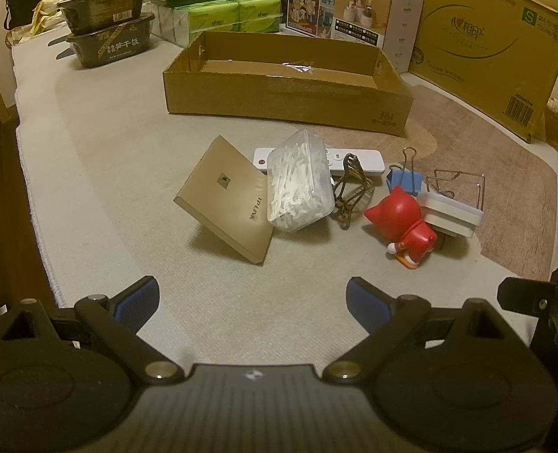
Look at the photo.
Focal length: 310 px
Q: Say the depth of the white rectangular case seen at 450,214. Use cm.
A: The camera sees the white rectangular case seen at 450,214 at a depth of 25.6 centimetres.
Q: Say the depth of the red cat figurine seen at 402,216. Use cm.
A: The camera sees the red cat figurine seen at 402,216 at a depth of 27.0 centimetres.
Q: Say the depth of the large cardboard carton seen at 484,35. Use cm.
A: The camera sees the large cardboard carton seen at 484,35 at a depth of 42.0 centimetres.
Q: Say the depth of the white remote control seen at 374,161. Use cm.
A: The camera sees the white remote control seen at 374,161 at a depth of 33.8 centimetres.
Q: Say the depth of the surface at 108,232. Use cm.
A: The camera sees the surface at 108,232 at a depth of 27.1 centimetres.
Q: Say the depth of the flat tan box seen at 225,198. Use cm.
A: The camera sees the flat tan box seen at 225,198 at a depth of 25.5 centimetres.
